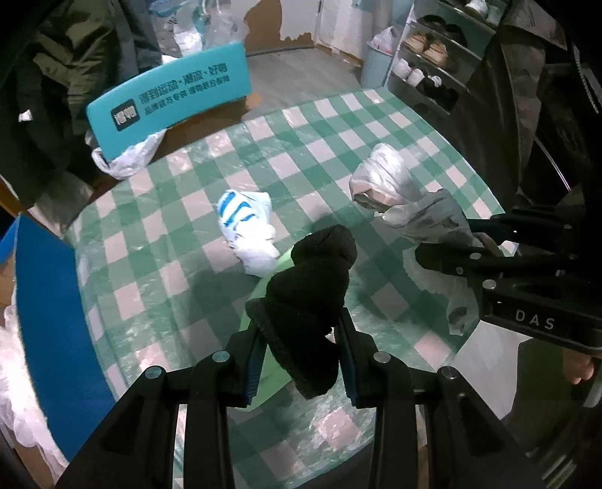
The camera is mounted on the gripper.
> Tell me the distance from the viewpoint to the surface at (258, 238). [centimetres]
20.7 cm
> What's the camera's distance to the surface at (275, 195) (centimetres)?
26.9 cm
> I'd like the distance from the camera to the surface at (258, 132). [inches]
11.3 in
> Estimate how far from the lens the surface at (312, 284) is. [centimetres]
10.3 cm
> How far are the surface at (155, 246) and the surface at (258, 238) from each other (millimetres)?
124 mm
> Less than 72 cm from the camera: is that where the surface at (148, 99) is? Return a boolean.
true
